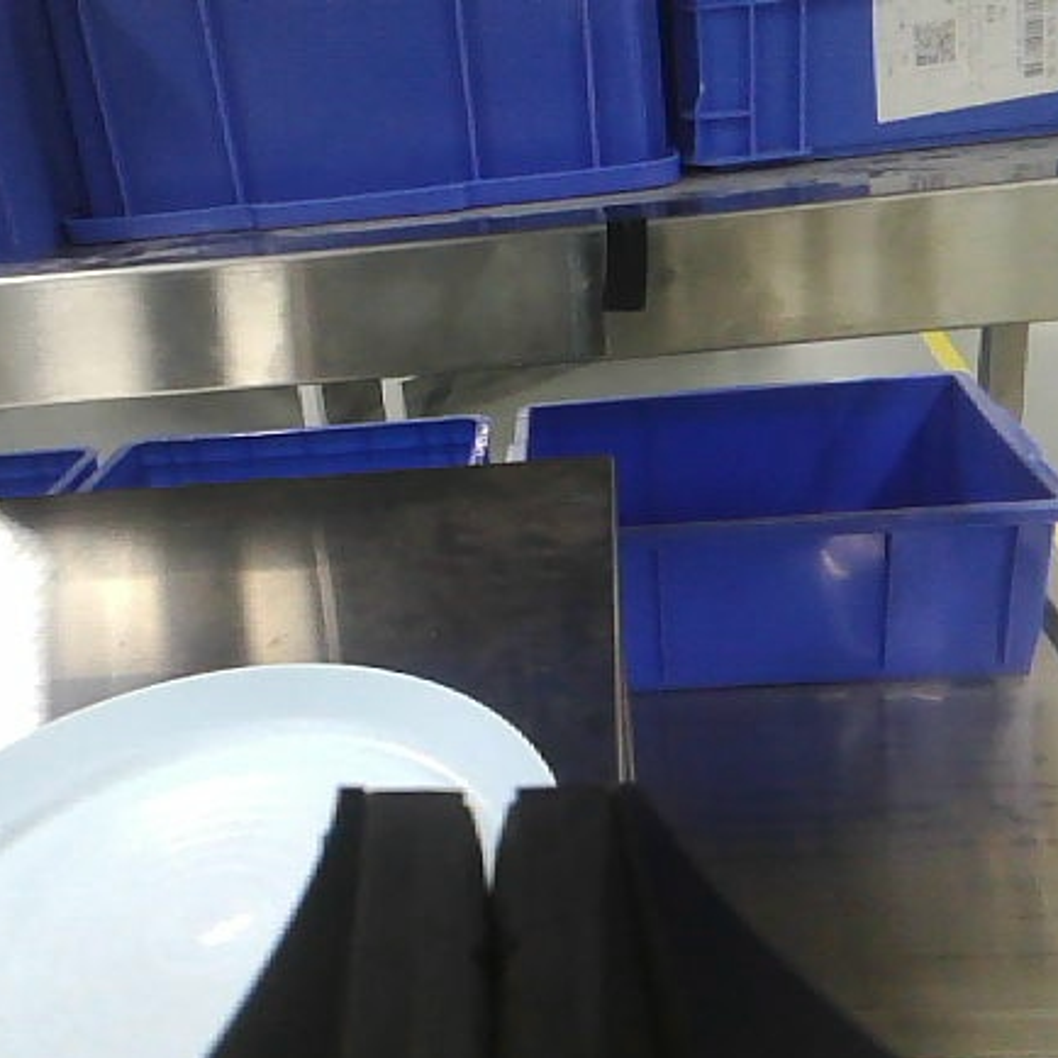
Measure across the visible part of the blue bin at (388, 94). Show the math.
Actual span ~ 30.0 cm
Edge pixels: (77, 121), (660, 71)
Span in pixels = sqrt((660 - 77)**2 + (121 - 71)**2) = 585 px
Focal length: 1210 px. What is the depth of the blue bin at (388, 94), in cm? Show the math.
Depth = focal length * actual span / span in pixels = 1210 * 30.0 / 585 = 62.1 cm
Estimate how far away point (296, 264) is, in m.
0.531
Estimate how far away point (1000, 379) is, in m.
1.131
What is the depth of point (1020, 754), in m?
0.986
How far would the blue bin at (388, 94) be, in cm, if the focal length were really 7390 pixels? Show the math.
Depth = focal length * actual span / span in pixels = 7390 * 30.0 / 585 = 379.0 cm
